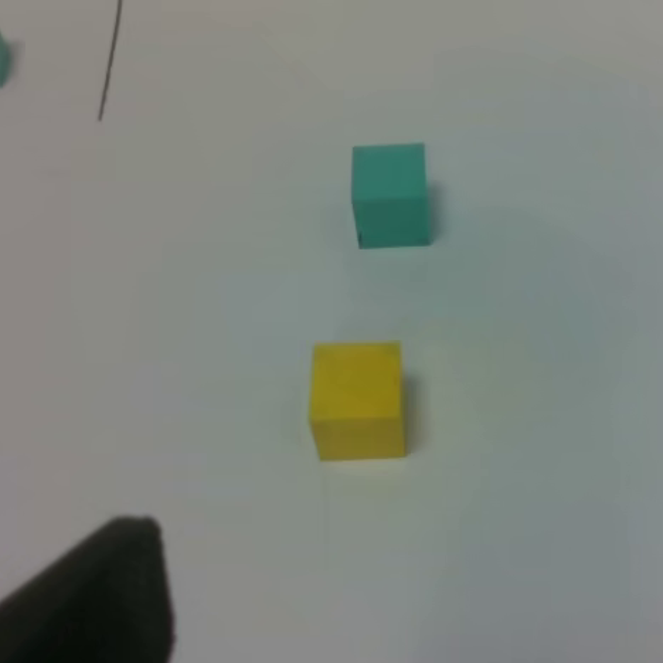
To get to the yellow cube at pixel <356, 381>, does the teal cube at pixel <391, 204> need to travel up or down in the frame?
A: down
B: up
A
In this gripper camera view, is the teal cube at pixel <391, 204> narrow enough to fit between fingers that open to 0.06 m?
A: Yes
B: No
A
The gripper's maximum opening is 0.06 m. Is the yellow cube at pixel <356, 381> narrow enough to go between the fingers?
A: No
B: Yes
B
